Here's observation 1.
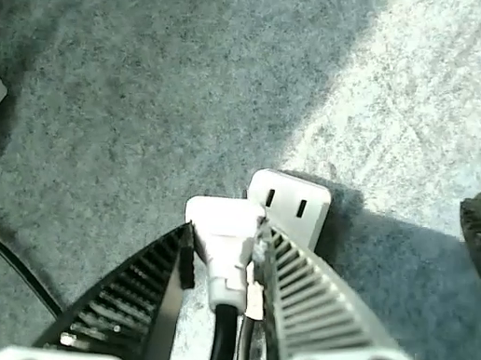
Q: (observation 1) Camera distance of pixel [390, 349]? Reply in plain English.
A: The distance between the lens and pixel [390, 349] is 79 mm.
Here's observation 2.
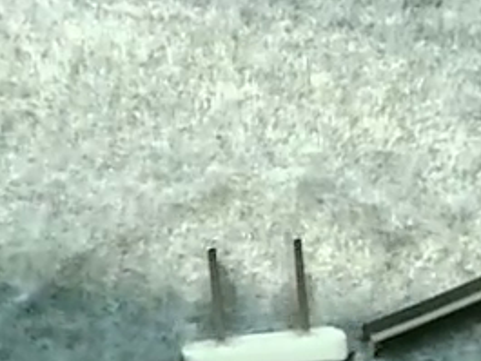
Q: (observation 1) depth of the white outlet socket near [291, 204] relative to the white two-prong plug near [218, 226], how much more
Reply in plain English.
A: The difference in camera distance, the white outlet socket near [291, 204] minus the white two-prong plug near [218, 226], is 38 mm.
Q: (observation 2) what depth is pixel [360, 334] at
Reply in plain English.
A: Pixel [360, 334] sits 128 mm from the camera.
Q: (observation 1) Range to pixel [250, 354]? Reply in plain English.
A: Pixel [250, 354] sits 174 mm from the camera.
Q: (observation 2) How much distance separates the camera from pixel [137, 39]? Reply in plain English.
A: From the lens, pixel [137, 39] is about 132 mm away.
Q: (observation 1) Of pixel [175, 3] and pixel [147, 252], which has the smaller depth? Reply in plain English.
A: Between pixel [147, 252] and pixel [175, 3], the nearer to the camera turns out to be pixel [147, 252].
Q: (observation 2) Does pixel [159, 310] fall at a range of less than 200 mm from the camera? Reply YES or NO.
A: YES
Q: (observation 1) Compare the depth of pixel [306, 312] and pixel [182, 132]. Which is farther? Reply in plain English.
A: Of pixel [306, 312] and pixel [182, 132], the one farther from the camera is pixel [182, 132].
